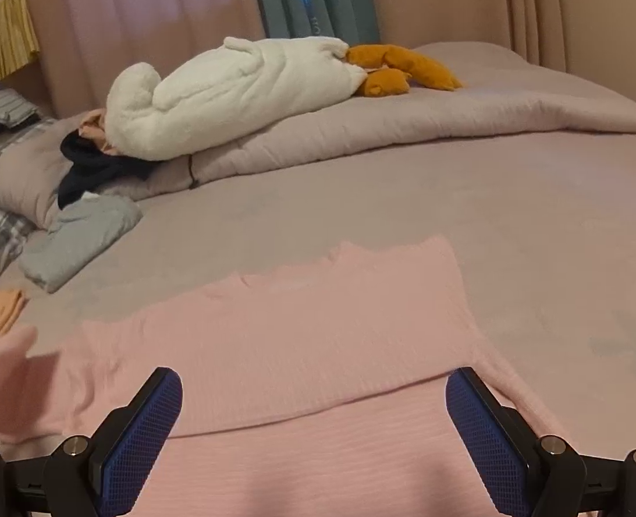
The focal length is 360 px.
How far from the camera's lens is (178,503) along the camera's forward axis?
19.0cm

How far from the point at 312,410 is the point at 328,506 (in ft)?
0.241

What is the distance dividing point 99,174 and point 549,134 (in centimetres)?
90.6

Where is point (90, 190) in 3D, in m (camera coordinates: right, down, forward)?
(-0.478, -0.149, 0.636)

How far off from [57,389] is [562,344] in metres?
0.492

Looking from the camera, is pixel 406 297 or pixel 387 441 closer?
pixel 387 441

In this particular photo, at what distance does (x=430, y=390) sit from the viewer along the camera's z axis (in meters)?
0.235

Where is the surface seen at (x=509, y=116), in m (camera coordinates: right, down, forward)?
(0.354, -0.267, 0.560)

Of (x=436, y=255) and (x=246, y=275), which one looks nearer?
(x=436, y=255)

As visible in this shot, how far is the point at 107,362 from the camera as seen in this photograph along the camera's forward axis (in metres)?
0.319

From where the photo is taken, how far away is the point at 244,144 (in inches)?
24.88

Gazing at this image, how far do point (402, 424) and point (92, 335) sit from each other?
0.334 meters

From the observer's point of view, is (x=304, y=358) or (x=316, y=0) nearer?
(x=304, y=358)

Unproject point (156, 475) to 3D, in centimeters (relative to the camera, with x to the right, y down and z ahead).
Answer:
(-11.9, 15.8, 20.8)

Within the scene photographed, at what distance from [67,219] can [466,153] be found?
754mm

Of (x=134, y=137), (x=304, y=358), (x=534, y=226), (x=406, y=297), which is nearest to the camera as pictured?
(x=304, y=358)

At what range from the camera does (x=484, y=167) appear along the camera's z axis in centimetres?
49.8

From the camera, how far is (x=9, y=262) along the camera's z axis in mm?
614

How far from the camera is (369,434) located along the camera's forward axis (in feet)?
0.710

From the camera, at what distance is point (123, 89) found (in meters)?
0.539

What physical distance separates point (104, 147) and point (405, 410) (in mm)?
714

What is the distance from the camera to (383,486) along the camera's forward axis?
0.185 meters

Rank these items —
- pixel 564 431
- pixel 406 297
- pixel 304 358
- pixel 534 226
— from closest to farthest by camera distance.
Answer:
pixel 564 431 < pixel 304 358 < pixel 406 297 < pixel 534 226
